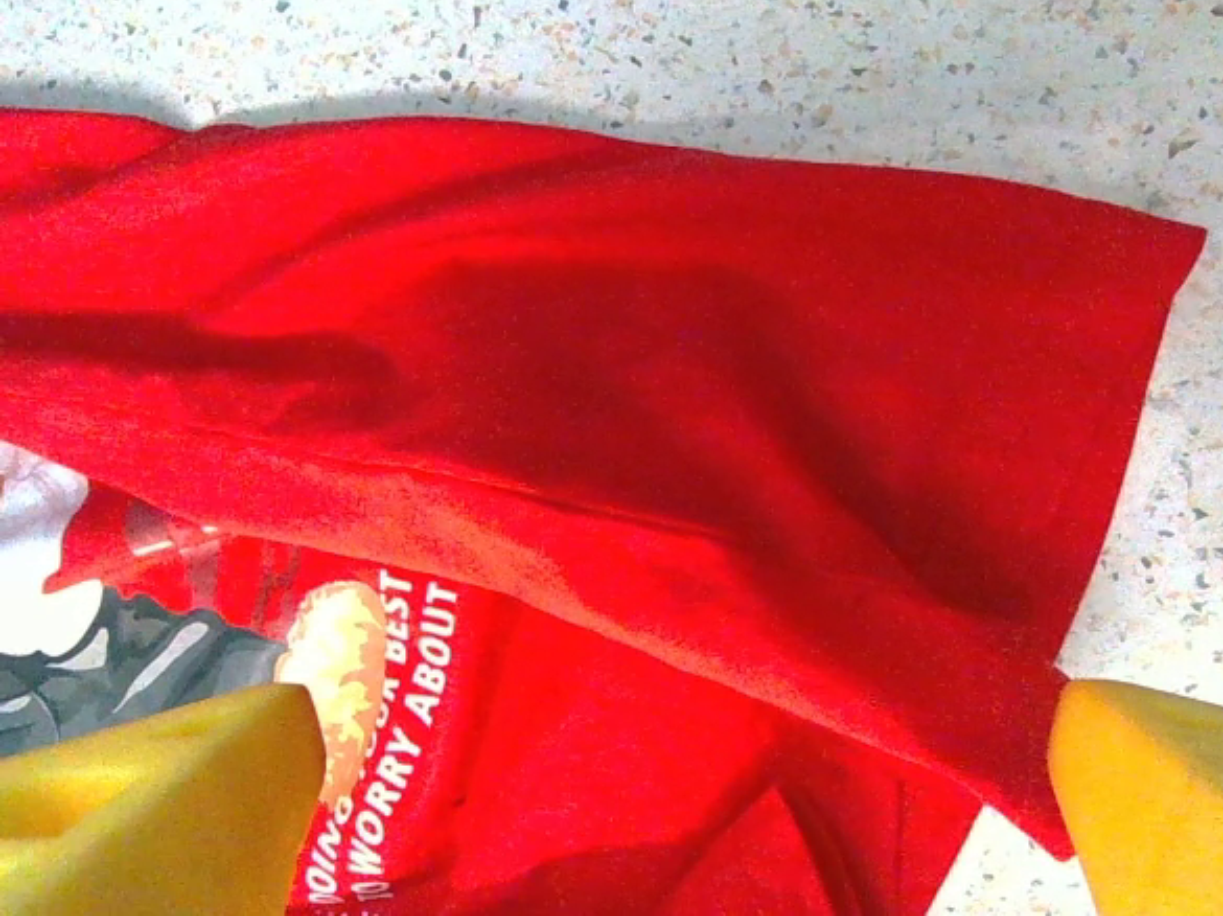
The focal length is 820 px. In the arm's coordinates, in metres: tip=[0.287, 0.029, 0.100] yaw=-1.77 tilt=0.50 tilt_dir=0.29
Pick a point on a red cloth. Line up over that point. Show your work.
Red cloth: pixel (782, 425)
Where the gripper would land: (751, 620)
Error right in the image ≈ 0.002 m
Error up in the image ≈ 0.032 m
Image right, in the arm's axes = (cos(yaw), sin(yaw)) = (cos(-1.77), sin(-1.77)) = (-0.198, -0.980)
Image up, in the arm's axes = (-sin(yaw), cos(yaw)) = (0.980, -0.198)
Move = error right * image right + error up * image up = 0.002 * (-0.198, -0.980) + 0.032 * (0.980, -0.198) = (0.031, -0.008) m
Goal = tip + move = (0.287, 0.029) + (0.031, -0.008) = (0.318, 0.021) m
Length of the move = sqrt(0.031^2 + (-0.008)^2) = 0.032 m
Lined up before moving (within 0.02 m)? 0.032 >= 0.02, so no
